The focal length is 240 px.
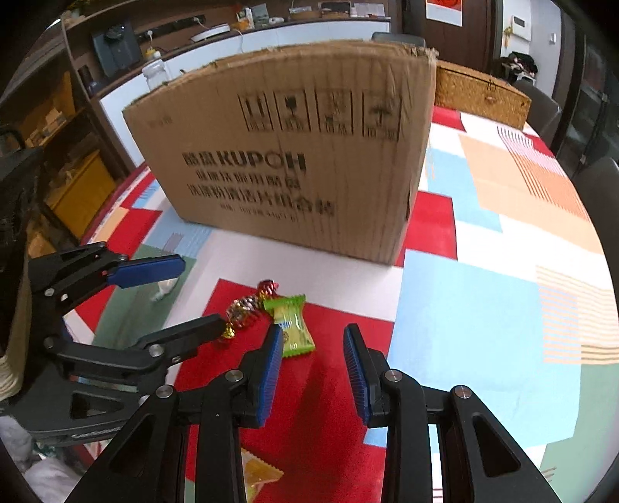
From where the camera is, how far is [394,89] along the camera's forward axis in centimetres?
7.2

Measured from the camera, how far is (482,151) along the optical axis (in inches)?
10.46

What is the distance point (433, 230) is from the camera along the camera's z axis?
0.199 metres

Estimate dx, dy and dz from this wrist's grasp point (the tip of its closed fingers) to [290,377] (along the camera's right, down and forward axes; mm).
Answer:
(-17, 39, 21)

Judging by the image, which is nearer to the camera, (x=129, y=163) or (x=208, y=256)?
(x=208, y=256)

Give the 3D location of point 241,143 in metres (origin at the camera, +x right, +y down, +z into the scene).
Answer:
(-0.042, -0.073, 0.123)

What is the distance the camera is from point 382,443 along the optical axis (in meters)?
0.118

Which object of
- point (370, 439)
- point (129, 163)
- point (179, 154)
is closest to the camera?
point (370, 439)

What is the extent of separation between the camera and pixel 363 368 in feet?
0.269

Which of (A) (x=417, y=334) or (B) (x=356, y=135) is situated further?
(A) (x=417, y=334)

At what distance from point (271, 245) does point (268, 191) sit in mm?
65

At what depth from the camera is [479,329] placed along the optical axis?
0.147 meters

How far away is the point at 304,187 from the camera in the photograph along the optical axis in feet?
0.458

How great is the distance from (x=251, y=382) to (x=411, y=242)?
6.76 inches

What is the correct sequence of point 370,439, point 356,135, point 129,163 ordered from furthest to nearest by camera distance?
point 129,163
point 370,439
point 356,135

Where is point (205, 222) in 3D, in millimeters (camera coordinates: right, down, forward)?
(-110, -45, 224)

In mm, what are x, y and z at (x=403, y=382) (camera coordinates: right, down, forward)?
(32, 40, 72)

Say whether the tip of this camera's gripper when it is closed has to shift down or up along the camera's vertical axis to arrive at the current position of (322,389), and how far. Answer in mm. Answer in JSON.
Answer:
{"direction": "down", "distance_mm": 45}

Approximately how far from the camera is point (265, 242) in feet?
0.699

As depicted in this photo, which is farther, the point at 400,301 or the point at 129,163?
the point at 129,163

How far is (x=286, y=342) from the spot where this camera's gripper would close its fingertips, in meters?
0.033

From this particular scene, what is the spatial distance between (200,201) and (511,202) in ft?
1.130

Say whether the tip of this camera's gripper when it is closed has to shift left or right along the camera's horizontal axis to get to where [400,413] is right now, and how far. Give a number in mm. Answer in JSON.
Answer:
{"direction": "right", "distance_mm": 25}

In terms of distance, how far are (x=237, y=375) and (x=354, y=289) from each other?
119 millimetres

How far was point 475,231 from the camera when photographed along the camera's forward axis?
0.633ft

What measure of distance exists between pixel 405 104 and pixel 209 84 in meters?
0.099

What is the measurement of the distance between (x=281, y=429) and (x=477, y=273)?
19.7 cm
